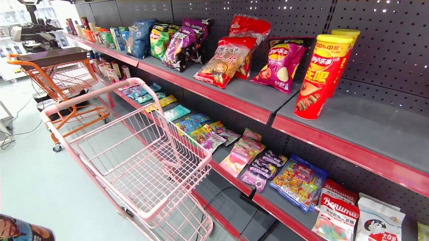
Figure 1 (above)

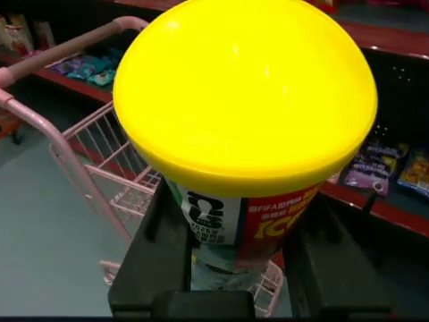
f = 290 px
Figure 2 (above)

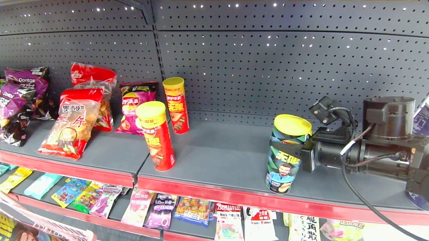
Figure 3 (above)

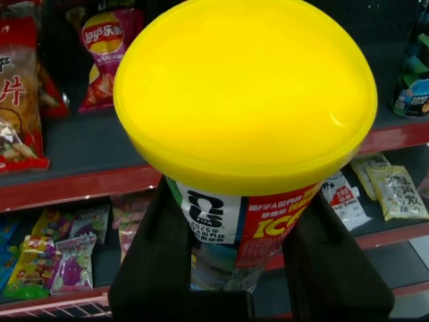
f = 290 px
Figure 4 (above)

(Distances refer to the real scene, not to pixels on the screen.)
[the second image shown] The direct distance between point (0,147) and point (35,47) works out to 0.63 m.
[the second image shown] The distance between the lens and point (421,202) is 0.76 m.
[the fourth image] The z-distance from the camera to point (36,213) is 0.86 m.
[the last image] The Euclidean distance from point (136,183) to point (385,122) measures 0.42 m.
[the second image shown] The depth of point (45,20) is 1.58 m.
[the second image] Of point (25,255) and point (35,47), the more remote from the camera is point (35,47).
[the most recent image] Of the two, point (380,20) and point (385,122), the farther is point (380,20).
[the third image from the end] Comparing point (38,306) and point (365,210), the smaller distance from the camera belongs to point (365,210).
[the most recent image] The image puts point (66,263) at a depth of 0.74 m.
